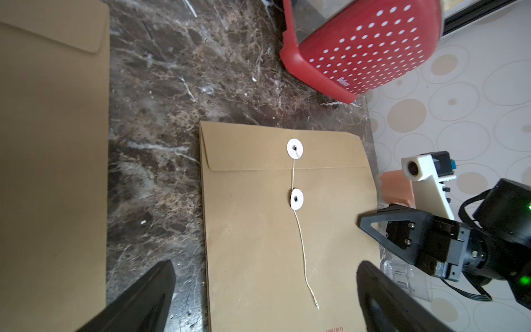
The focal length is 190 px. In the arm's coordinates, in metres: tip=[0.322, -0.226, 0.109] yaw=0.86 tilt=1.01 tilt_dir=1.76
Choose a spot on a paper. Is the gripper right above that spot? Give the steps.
Paper: pixel (259, 293)
Where the gripper would land: (185, 249)
Gap right in the picture ≈ 0.072 m
Gap up in the picture ≈ -0.044 m
Picture right, in the arm's axes = (cos(yaw), sin(yaw)) = (cos(0.86), sin(0.86)) = (0.652, 0.758)
Picture up, in the arm's axes = (-sin(yaw), cos(yaw)) = (-0.758, 0.652)
Move = gap right · picture right + gap up · picture up = 0.072 · (0.652, 0.758) + (-0.044) · (-0.758, 0.652) = (0.080, 0.026) m
New position = tip + move = (0.322, -0.226) + (0.080, 0.026) = (0.402, -0.200) m
Length of the move = √(0.080² + 0.026²) = 0.084 m
Lined up (within 0.02 m)? 0.084 ≥ 0.02, so no
